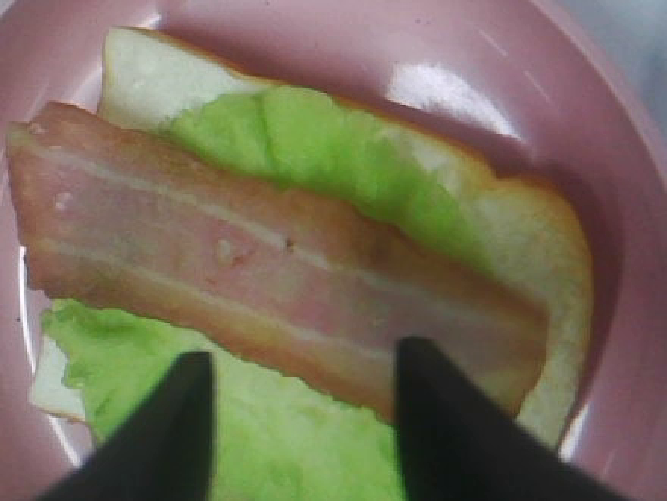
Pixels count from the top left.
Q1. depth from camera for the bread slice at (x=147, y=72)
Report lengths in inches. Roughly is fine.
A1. It's about 7 in away.

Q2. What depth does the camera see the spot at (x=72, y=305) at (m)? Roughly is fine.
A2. Approximately 0.20 m.

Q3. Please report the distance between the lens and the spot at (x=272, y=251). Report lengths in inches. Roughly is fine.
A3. Estimated at 7 in.

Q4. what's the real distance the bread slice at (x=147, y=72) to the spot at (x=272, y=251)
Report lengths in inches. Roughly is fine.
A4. Around 2 in.

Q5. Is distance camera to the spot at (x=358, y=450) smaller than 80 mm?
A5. no

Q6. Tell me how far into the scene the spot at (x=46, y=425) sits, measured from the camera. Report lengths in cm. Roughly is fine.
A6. Depth: 23 cm.

